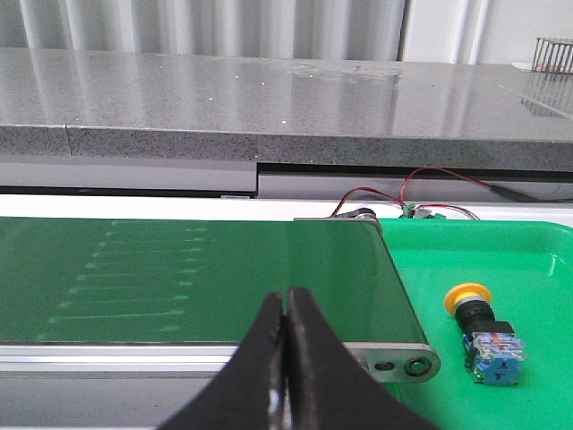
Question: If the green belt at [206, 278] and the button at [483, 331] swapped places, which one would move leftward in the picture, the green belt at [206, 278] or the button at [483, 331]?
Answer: the button

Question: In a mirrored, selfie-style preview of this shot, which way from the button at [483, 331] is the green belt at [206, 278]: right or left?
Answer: right

